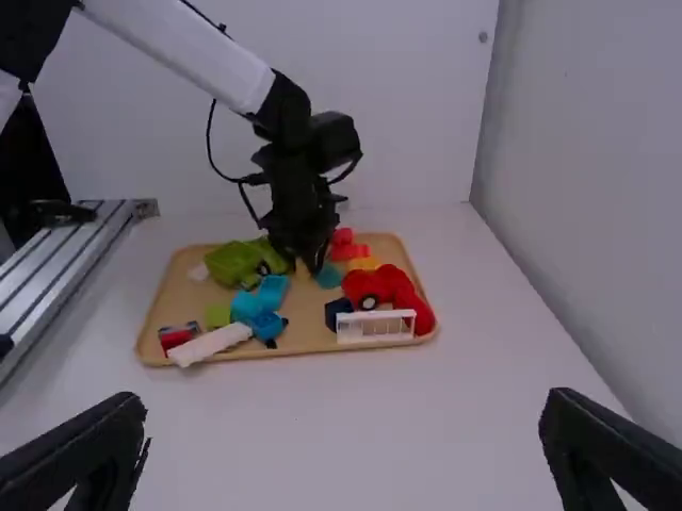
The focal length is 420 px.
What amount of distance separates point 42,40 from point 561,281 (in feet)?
2.06

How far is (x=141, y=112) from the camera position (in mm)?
718

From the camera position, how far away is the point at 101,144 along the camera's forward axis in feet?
2.44

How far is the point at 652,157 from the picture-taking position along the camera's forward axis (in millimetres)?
419

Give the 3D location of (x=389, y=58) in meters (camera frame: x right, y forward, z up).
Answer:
(0.080, 0.705, 0.343)

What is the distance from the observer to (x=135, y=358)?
0.51 m

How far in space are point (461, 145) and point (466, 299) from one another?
13.54 inches

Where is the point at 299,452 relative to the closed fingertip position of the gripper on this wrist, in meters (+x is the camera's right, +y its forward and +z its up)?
(-0.042, 0.308, -0.152)

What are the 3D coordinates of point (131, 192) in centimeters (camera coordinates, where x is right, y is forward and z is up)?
(-40.4, 79.6, 13.1)

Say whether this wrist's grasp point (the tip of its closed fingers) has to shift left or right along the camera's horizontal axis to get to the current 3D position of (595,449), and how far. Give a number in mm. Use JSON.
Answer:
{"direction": "right", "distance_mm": 45}

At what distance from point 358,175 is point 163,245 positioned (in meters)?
0.38

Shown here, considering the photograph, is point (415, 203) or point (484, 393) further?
point (415, 203)

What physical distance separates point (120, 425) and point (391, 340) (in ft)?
1.48

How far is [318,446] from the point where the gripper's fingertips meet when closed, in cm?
34.7

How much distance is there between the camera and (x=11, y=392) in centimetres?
46.0

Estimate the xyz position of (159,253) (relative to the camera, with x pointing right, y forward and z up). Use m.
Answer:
(-0.310, 0.706, 0.011)

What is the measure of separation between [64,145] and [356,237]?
54.7cm

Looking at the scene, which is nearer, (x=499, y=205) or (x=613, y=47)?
(x=613, y=47)

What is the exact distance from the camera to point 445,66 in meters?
0.72

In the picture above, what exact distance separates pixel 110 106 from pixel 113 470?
30.75 inches

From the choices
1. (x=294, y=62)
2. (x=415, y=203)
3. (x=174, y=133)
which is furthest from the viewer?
(x=415, y=203)

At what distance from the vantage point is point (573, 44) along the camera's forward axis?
1.747ft

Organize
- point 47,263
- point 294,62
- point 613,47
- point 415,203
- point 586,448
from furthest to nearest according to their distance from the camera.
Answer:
point 415,203 → point 294,62 → point 47,263 → point 613,47 → point 586,448

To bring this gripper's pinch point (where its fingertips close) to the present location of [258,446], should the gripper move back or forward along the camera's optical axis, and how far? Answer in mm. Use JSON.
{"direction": "forward", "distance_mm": 313}

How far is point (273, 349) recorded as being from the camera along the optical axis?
505 mm

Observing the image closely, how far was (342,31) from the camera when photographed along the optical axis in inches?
26.66

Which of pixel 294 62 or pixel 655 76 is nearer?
pixel 655 76
